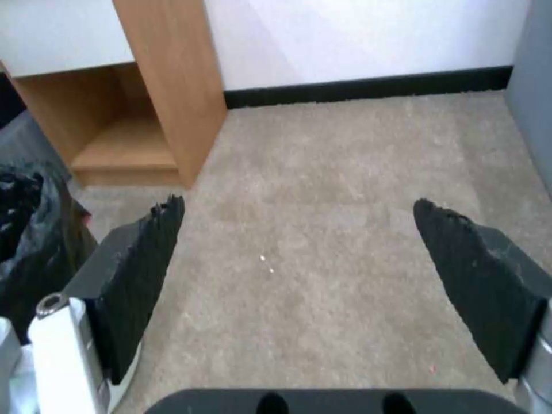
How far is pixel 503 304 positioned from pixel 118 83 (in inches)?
44.95

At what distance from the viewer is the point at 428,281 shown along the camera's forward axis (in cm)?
49.3

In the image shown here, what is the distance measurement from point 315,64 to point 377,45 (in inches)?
7.02

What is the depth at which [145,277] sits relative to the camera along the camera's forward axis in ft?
0.307

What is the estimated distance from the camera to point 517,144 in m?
0.638

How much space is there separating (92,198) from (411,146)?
89.8cm

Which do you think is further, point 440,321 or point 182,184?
point 182,184

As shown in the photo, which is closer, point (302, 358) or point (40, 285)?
point (40, 285)

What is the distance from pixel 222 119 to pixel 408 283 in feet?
2.232

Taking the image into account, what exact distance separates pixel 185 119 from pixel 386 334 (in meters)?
0.608

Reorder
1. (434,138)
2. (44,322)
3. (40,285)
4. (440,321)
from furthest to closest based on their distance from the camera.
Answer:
(434,138) > (440,321) > (40,285) > (44,322)

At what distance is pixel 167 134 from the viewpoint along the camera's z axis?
67.4cm

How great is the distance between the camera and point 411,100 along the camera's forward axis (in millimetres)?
813

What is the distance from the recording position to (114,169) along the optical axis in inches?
31.33

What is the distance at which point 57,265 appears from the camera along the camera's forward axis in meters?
0.330

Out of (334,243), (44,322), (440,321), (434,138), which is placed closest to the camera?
(44,322)

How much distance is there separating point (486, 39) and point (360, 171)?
0.422 m

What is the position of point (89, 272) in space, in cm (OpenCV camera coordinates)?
(-5.4, 1.4, 8.0)

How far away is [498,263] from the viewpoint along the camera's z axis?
0.079 meters

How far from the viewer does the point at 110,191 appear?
0.819 meters

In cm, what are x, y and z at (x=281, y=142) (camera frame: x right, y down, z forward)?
(1.5, -14.3, 81.0)

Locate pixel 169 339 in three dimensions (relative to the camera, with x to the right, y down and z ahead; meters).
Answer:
(-0.200, 0.185, 0.519)

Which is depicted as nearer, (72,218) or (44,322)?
(44,322)
